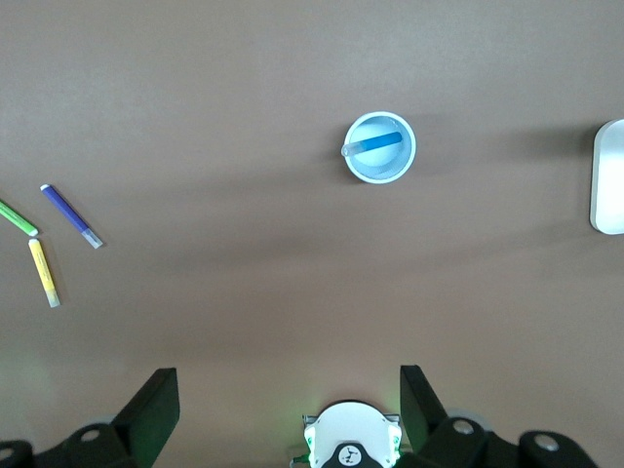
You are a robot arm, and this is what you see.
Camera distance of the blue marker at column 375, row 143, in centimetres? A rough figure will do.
52 centimetres

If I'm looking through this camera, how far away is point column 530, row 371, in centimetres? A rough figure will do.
67 centimetres

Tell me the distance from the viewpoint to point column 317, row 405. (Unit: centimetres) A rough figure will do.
73 centimetres

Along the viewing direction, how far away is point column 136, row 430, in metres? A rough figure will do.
0.12 metres

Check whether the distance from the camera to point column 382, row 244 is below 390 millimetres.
Nope

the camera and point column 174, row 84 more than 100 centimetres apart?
Nope

